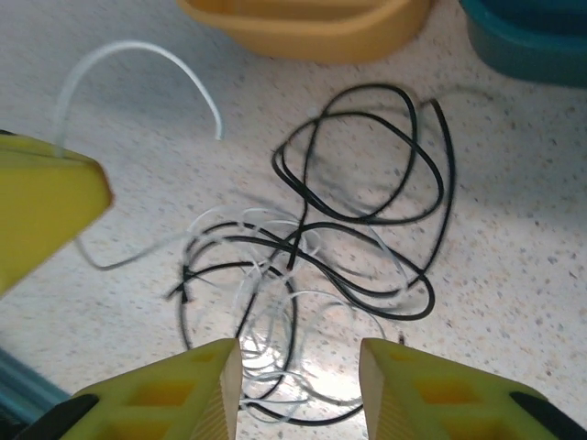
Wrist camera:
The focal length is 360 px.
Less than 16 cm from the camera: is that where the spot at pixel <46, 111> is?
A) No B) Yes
A
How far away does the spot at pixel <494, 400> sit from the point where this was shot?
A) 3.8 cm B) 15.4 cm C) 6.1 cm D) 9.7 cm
C
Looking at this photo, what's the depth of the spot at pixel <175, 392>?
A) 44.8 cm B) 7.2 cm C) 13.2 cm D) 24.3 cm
B
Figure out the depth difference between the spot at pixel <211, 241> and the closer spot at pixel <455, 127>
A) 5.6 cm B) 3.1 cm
A
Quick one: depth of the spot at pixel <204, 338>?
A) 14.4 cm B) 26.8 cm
B
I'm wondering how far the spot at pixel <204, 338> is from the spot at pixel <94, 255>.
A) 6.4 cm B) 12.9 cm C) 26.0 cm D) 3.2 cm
B
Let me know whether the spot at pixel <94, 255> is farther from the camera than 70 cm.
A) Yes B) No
B
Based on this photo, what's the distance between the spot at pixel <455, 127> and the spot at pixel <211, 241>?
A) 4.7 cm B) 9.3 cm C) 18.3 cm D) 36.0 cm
C
